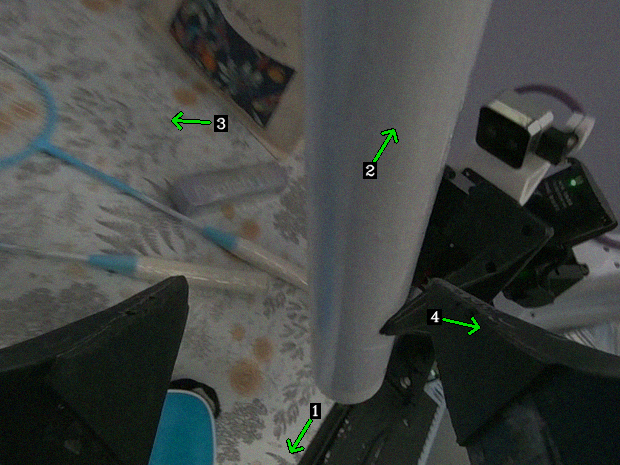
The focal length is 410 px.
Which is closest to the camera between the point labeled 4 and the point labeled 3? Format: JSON {"result": "point labeled 4"}
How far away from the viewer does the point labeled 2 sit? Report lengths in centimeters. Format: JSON {"result_cm": 14.9}
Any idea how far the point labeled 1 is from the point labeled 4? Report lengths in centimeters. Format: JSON {"result_cm": 42.6}
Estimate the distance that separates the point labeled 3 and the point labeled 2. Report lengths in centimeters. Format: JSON {"result_cm": 52.6}
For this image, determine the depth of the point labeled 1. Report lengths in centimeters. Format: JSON {"result_cm": 45.8}
